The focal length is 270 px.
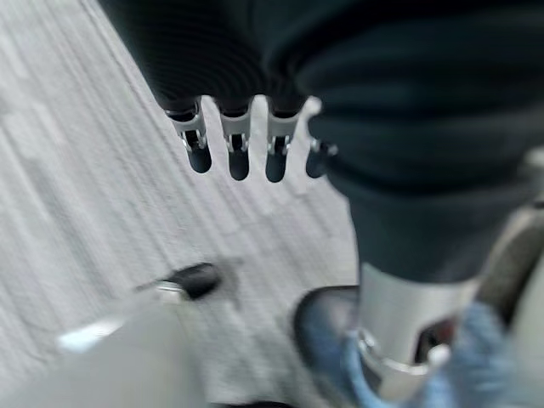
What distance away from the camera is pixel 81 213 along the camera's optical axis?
537 millimetres

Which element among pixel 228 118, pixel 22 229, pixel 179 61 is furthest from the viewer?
pixel 22 229

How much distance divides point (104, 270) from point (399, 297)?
0.600 metres

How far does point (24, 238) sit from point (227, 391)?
49.3cm

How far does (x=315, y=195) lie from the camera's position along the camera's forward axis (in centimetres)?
65.5

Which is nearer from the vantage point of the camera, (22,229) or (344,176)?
(344,176)

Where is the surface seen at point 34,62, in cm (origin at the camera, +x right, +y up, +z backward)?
(-51.8, 33.5, -56.5)

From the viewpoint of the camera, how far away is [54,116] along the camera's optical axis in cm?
55.5

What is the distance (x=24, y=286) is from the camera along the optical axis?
1.631ft

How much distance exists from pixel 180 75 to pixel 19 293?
2.100 ft

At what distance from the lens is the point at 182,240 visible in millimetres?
568

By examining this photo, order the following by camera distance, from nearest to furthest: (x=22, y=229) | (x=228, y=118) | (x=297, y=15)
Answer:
(x=297, y=15) → (x=228, y=118) → (x=22, y=229)

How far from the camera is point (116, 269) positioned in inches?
21.01

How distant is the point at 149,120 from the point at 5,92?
0.925ft

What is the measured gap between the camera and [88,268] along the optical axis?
524 mm

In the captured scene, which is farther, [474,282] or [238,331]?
[238,331]

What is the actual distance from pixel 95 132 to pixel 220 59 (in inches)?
25.06

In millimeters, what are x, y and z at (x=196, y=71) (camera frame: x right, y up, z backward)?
(-22, 40, -73)

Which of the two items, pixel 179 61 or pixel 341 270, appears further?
pixel 341 270

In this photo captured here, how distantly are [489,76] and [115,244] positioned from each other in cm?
61.9

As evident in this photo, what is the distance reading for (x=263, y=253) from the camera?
60.2 centimetres

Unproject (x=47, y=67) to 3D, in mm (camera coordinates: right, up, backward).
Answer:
(-492, 325, -568)

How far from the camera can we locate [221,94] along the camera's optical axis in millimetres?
82
